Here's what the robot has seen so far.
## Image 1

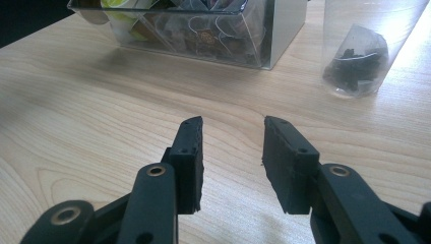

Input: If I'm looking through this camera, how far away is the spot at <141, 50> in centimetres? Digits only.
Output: 33.5
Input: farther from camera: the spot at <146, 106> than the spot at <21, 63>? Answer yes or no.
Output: no
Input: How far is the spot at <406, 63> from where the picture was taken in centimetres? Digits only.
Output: 20.8
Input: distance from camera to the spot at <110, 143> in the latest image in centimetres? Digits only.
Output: 20.3
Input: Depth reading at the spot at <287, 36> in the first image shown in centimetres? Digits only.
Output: 25.4
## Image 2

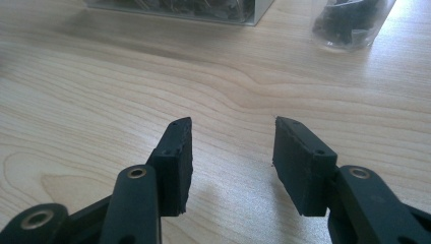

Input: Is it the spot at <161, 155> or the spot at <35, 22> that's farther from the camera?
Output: spot at <35, 22>
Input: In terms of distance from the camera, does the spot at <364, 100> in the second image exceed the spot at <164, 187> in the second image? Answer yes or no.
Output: yes
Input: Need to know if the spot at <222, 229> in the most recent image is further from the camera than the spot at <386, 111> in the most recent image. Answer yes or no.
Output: no
